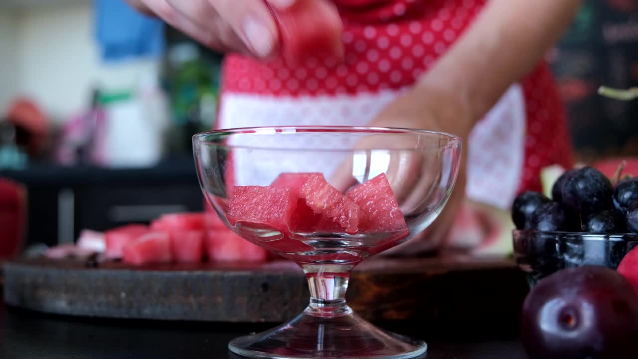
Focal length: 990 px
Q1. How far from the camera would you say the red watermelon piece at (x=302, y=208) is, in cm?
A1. 38.6 cm

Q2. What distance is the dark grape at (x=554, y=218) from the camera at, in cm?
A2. 41.1 cm

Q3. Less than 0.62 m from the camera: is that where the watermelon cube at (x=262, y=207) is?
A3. yes

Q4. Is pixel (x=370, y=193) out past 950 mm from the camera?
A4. no

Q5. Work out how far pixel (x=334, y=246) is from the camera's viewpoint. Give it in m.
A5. 0.391 m

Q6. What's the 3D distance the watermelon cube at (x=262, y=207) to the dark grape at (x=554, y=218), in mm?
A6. 122 mm

